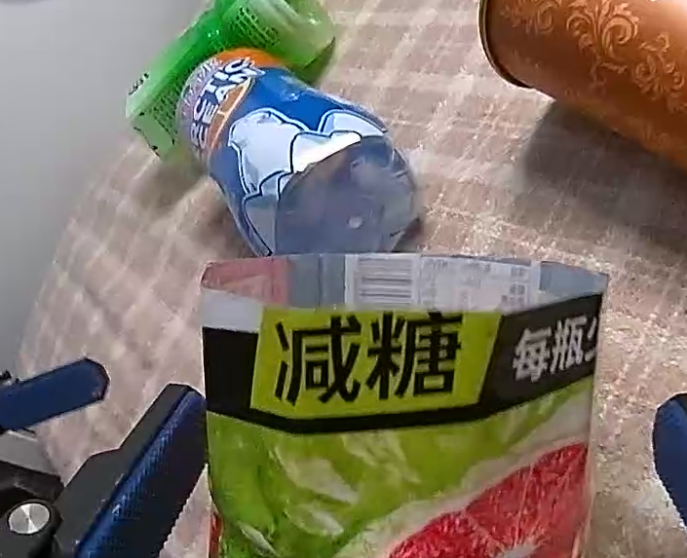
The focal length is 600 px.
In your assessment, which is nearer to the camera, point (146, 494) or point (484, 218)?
point (146, 494)

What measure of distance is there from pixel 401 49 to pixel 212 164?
0.366ft

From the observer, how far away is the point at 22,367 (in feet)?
1.477

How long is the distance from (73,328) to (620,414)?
1.192 feet

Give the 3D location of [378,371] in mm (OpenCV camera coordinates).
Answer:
(4, 12, 77)

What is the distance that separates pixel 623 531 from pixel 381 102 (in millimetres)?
208

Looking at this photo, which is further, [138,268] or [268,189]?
[138,268]

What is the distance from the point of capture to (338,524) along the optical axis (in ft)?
0.266

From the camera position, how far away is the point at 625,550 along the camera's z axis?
0.131 meters

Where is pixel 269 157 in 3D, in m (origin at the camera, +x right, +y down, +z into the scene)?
(-0.024, -0.039, 0.190)

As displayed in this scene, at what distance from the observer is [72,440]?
1.120 ft

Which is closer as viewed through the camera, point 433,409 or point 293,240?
point 433,409

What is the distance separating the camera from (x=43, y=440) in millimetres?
371

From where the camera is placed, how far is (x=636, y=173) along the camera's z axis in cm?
17.1

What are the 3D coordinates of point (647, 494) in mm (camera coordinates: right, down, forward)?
(76, 57, 133)

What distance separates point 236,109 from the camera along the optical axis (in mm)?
226

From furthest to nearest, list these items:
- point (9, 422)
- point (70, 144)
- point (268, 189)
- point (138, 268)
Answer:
point (70, 144) → point (138, 268) → point (9, 422) → point (268, 189)

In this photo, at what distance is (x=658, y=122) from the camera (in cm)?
13.2

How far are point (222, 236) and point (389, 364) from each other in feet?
0.793

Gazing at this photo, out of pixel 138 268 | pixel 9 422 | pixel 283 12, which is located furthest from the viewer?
pixel 138 268

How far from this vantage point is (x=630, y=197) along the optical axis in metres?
0.170

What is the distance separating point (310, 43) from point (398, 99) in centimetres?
6.8

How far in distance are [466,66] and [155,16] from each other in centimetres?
41.9
